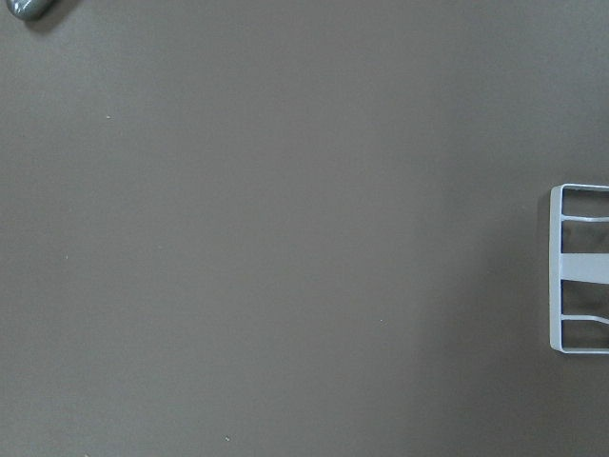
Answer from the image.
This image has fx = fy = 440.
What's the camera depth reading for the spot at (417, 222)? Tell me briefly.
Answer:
Around 0.355 metres.
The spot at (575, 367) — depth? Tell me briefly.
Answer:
It's roughly 0.350 metres from the lens.
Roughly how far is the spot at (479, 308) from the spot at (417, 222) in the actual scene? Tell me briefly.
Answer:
Approximately 0.084 metres.
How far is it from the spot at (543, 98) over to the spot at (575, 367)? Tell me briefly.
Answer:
Best guess: 0.218 metres.
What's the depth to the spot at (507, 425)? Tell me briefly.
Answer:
Around 0.346 metres.
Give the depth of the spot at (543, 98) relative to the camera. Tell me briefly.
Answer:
About 0.362 metres.
